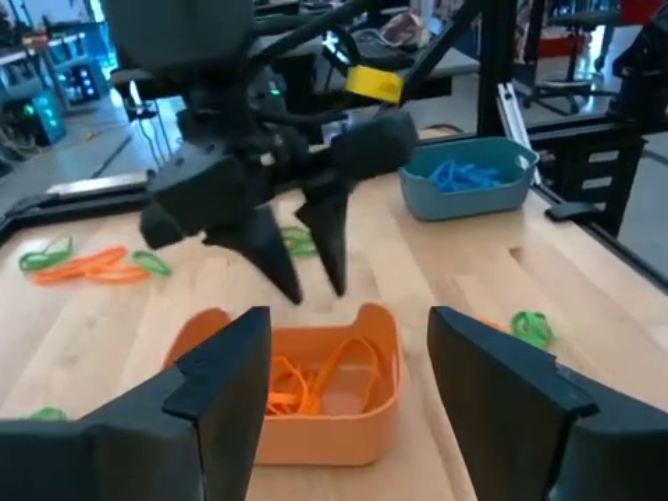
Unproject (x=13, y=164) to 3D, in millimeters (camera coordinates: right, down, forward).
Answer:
(-2911, -777, 3924)

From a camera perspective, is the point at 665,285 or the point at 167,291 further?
the point at 167,291

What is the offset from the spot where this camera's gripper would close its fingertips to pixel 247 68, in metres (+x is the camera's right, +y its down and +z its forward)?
(-0.052, -0.118, 0.132)

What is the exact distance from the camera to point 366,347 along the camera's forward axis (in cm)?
33.5

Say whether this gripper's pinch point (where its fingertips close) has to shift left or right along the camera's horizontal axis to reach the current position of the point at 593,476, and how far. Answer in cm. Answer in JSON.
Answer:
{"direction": "right", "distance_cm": 2.7}

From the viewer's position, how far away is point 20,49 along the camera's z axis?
4163mm

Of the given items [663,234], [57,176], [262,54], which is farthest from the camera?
[57,176]

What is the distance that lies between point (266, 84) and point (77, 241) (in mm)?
458

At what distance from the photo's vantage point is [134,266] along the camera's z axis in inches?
20.37

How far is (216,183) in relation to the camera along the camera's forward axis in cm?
21.0

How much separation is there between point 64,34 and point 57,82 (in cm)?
49.4

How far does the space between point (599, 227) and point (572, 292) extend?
0.13m

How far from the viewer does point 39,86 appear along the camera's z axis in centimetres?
424.9

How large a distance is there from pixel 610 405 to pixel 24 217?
770 mm

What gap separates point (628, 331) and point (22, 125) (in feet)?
16.56

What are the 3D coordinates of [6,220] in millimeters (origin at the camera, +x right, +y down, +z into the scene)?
(-483, -44, 636)

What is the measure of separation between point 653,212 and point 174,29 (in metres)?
2.41

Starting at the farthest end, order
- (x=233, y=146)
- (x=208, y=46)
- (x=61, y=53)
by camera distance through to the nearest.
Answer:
1. (x=61, y=53)
2. (x=233, y=146)
3. (x=208, y=46)

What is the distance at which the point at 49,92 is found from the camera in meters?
4.35

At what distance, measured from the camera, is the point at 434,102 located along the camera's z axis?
93.6 cm

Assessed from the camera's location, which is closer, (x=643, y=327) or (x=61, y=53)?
(x=643, y=327)

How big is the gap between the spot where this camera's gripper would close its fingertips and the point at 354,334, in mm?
230

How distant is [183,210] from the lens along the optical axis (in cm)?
21.9

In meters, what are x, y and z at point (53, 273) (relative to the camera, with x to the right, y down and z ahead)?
(-0.335, 0.027, 0.519)

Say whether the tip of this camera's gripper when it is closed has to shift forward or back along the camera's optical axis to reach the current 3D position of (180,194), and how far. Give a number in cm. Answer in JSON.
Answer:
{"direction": "forward", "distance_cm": 10.3}

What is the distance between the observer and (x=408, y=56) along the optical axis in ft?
3.28

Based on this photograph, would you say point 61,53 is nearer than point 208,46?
No
